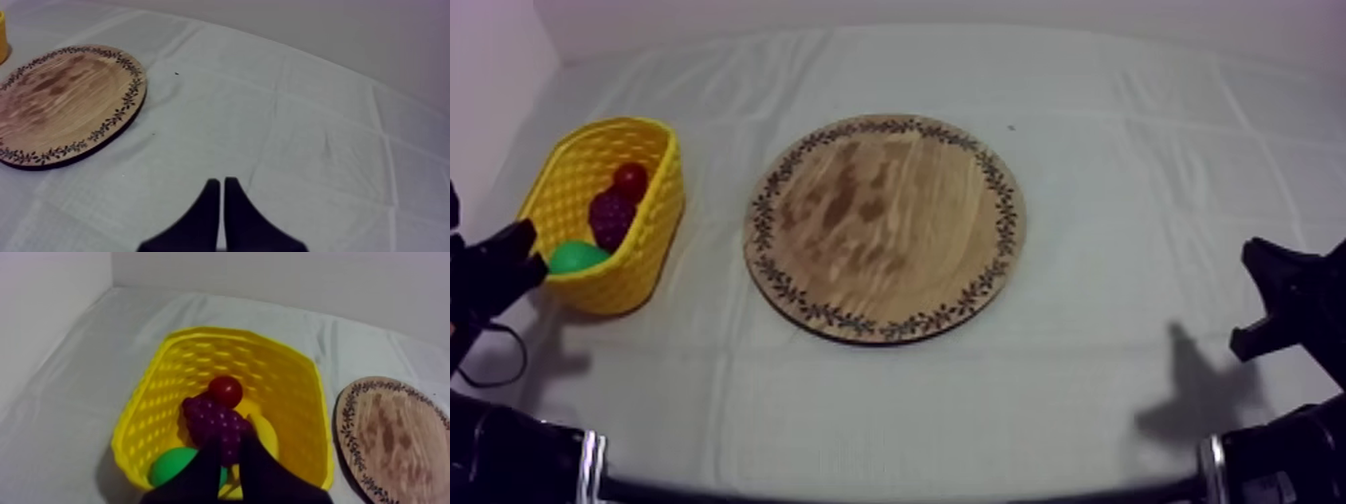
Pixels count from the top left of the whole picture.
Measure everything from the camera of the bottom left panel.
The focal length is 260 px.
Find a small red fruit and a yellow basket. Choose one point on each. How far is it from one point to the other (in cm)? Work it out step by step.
Small red fruit: pixel (225, 391), depth ≈ 33.9 cm
Yellow basket: pixel (295, 386), depth ≈ 32.1 cm
Offset across the image ≈ 8.9 cm
Depth offset = 33.9 - 32.1 = 1.8 cm
Straight-line distance = sqrt(offset across the image^2 + depth offset^2) = sqrt(8.9^2 + 1.8^2) = 9.1 cm
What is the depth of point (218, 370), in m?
0.368
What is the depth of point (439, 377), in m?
0.481
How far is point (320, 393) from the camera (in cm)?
26.9
